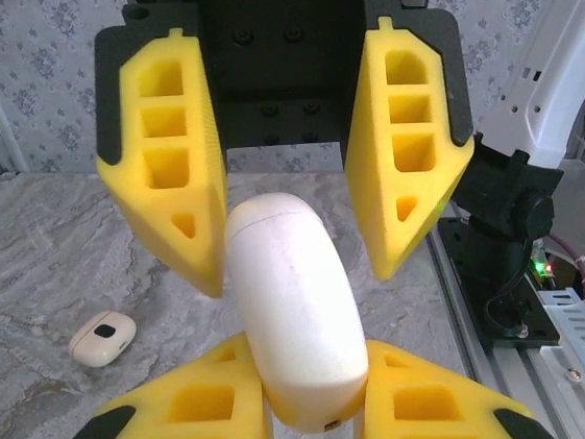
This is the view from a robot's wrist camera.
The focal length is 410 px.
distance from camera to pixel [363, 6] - 11.0 centimetres.
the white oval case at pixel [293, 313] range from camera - 6.6 centimetres.
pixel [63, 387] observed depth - 34.8 centimetres.
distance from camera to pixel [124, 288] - 44.5 centimetres.
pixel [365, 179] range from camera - 10.8 centimetres.
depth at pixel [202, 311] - 41.4 centimetres.
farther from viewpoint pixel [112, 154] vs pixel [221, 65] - Pixel [221, 65].
